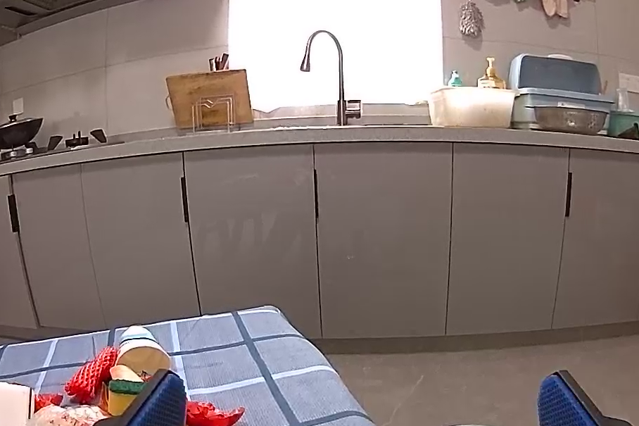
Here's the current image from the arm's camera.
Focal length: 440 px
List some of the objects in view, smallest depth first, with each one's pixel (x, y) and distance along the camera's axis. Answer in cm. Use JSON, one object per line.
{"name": "red plastic wrapper", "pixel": [85, 386], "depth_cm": 41.7}
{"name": "white paper cup", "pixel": [138, 349], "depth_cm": 45.9}
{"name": "wooden cutting board", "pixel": [209, 89], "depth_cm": 161.8}

